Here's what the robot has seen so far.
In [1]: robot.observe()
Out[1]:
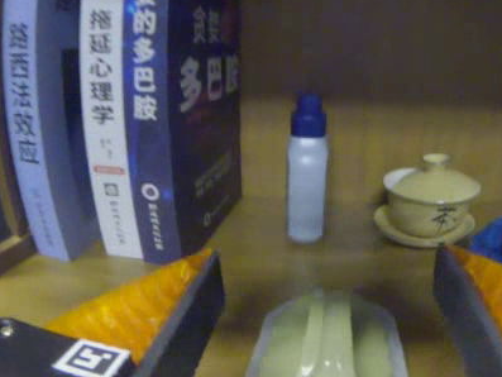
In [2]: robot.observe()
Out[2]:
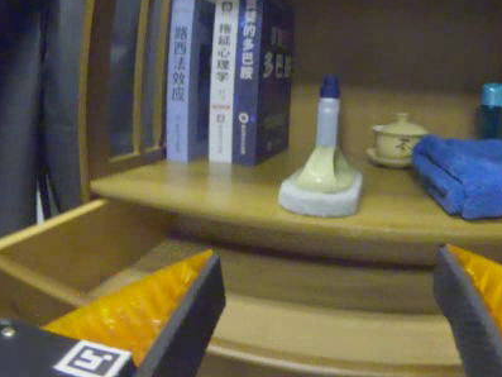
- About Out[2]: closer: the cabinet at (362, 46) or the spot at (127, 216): spot at (127, 216)
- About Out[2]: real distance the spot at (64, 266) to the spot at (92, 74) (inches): 8.7
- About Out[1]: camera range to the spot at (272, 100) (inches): 16.1
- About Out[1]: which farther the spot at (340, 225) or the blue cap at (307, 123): spot at (340, 225)
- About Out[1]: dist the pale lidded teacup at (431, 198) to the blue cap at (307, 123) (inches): 4.5
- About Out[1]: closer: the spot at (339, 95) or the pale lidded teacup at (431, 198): pale lidded teacup at (431, 198)
